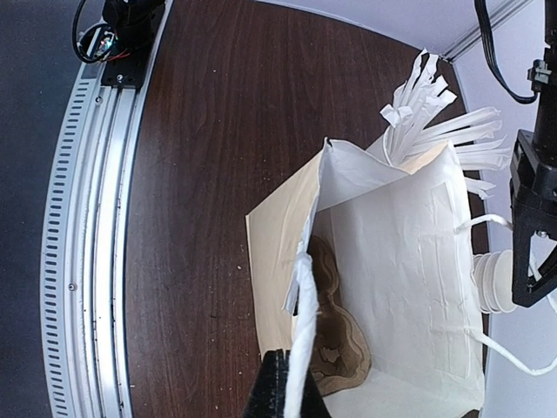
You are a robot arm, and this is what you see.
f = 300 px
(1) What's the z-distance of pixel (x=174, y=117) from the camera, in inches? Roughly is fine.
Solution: I'd estimate 16 inches.
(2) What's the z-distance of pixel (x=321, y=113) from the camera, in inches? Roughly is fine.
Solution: I'd estimate 19 inches.
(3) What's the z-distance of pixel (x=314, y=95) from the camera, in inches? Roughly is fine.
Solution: I'd estimate 19 inches.
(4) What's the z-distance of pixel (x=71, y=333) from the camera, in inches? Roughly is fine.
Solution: I'd estimate 12 inches.
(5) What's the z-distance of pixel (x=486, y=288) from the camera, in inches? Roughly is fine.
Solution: I'd estimate 12 inches.
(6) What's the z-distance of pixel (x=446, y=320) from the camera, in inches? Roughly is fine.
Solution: I'd estimate 8 inches.
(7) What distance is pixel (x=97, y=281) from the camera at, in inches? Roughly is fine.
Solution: That's 13 inches.
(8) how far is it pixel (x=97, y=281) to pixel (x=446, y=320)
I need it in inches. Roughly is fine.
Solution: It comes to 16 inches.
